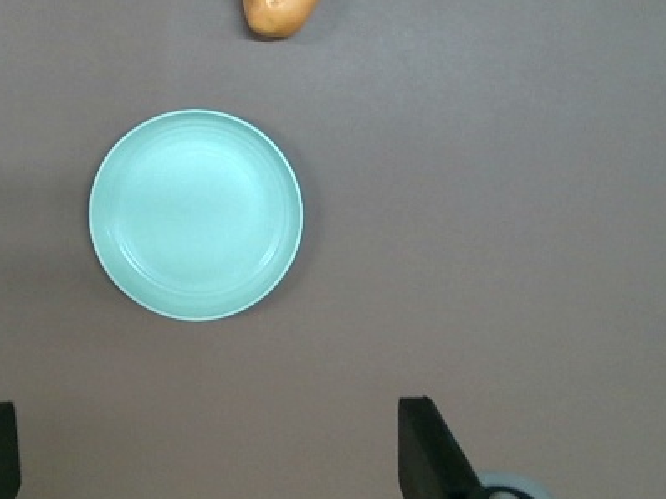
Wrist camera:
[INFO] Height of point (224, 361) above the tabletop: 0 mm
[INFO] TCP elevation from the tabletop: 467 mm
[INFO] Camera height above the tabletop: 616 mm
